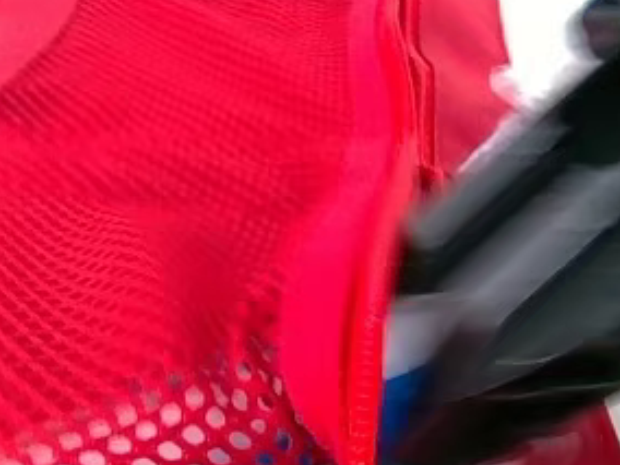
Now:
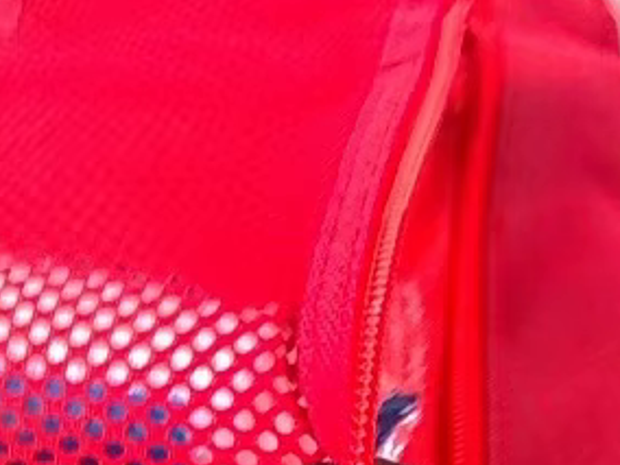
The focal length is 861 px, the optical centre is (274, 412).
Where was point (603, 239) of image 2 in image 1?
hidden
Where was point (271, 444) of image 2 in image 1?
out of view
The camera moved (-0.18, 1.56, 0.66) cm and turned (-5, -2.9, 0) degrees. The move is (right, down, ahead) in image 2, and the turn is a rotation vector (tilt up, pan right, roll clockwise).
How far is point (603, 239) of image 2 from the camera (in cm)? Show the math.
In image 1: hidden, so can't triangulate
Depth by eye ~ 15.5 cm
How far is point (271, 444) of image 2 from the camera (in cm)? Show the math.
In image 1: out of view, so can't triangulate
Depth by eye ~ 11.0 cm
